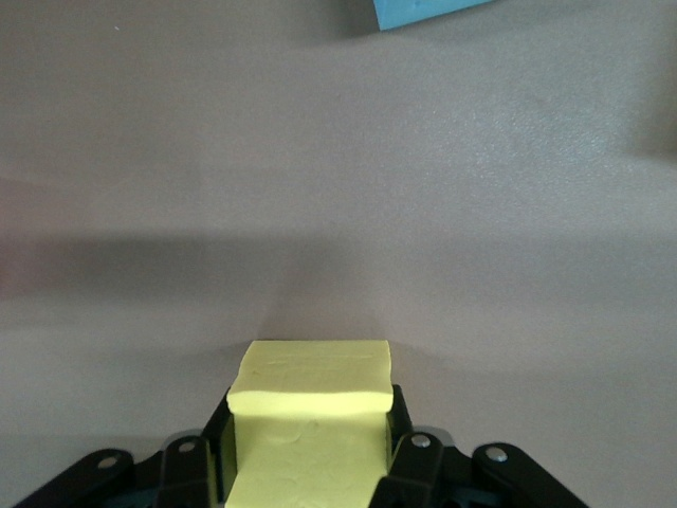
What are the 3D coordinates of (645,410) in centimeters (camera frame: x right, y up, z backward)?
(14.0, -7.1, -18.6)

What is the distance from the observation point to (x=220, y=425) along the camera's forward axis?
0.127 metres

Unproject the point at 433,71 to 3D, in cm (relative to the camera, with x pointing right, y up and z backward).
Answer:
(3.9, 7.8, -17.3)

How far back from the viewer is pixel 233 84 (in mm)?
177

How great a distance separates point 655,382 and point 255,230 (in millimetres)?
194

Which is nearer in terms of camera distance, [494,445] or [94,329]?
[494,445]

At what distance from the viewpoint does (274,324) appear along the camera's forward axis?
0.622ft

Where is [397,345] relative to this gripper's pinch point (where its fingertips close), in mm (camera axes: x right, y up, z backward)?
(37, 19, -24)

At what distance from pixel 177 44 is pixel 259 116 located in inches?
1.86

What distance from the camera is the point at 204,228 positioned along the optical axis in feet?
0.609

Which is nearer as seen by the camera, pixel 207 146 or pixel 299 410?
pixel 299 410

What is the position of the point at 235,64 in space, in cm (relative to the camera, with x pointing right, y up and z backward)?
(-4.6, 8.3, -17.6)

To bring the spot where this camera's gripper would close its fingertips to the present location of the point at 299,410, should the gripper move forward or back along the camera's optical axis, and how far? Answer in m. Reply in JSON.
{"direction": "back", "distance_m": 0.031}

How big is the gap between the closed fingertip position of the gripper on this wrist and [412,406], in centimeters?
5.3

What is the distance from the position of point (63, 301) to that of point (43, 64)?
10.8 centimetres

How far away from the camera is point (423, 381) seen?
18.9cm

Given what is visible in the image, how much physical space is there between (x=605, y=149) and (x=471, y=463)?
14.3 centimetres

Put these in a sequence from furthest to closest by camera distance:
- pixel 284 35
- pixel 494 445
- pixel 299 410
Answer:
pixel 284 35, pixel 299 410, pixel 494 445

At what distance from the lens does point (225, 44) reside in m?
0.175

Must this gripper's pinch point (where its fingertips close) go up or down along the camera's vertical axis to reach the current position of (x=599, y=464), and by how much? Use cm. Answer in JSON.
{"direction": "down", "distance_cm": 3.8}

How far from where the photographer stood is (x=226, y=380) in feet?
0.637

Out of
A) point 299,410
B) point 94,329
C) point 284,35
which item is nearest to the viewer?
point 299,410

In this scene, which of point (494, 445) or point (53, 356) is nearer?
point (494, 445)

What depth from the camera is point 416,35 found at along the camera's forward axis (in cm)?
17.1

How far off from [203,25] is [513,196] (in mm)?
153

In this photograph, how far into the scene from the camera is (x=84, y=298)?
0.193 m

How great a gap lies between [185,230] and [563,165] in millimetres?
169
